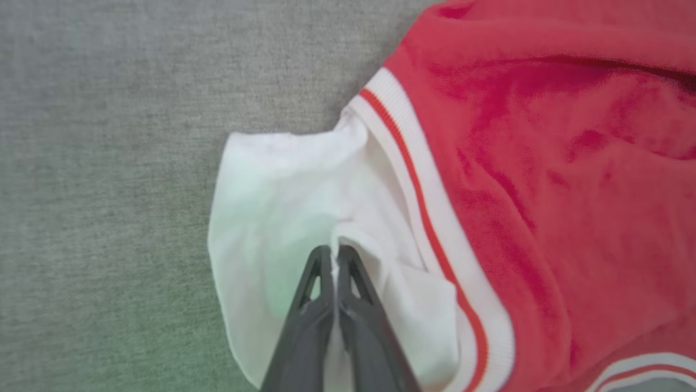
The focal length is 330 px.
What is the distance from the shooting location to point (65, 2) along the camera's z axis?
0.100 metres

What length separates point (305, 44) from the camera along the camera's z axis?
116mm

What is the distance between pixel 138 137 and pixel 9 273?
0.173 feet

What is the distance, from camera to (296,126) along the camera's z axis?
11.0cm

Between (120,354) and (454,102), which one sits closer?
(120,354)

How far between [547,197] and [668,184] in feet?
0.229

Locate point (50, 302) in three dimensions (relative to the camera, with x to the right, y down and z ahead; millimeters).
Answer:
(-85, 31, 88)

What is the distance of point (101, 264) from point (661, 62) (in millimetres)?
242

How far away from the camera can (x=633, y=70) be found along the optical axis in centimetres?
15.2

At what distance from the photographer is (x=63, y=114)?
0.309ft

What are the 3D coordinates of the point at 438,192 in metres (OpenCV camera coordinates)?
(0.031, -0.001, 0.116)

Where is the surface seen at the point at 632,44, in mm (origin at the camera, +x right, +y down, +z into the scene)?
(127, -67, 145)

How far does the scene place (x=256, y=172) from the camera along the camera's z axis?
0.101m

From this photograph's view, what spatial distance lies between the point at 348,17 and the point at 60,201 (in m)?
0.112

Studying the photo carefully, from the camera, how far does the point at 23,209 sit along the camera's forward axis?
88 millimetres

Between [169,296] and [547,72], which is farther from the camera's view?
[547,72]

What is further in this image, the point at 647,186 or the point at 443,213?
the point at 647,186

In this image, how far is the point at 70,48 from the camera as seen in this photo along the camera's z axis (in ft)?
0.320

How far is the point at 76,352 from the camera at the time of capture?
0.291 ft

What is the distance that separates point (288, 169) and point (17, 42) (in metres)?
0.094

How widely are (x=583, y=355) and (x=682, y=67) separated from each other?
14.4cm
